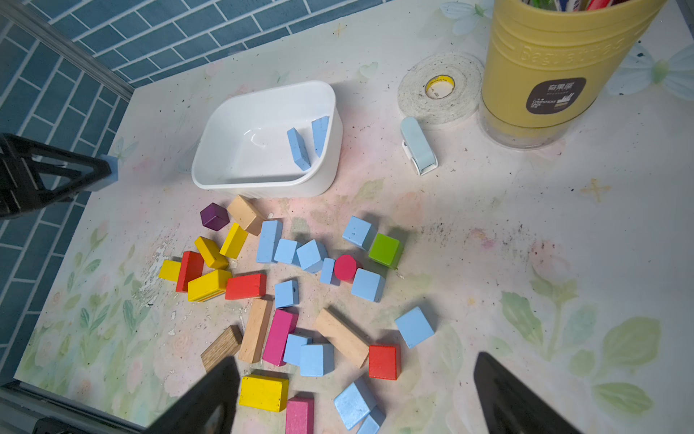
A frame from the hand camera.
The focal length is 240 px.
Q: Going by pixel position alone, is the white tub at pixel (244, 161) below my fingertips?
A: No
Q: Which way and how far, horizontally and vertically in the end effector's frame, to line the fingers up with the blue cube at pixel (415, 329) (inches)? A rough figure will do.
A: Right: 3 in, then down: 5 in
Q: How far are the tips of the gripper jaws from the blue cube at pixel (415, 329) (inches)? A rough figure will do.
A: Around 7 in
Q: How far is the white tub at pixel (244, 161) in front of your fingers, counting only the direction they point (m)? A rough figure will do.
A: Around 0.40 m
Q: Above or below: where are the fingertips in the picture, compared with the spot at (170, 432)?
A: Above
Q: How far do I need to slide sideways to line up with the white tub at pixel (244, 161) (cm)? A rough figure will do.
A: Left: 21 cm
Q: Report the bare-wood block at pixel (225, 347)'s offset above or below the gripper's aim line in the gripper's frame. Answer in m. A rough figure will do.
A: Down: 0.20 m
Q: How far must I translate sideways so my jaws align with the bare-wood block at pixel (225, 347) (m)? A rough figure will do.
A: Left: 0.18 m
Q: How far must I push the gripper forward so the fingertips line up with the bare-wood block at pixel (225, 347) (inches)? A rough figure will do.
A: Around 7 in
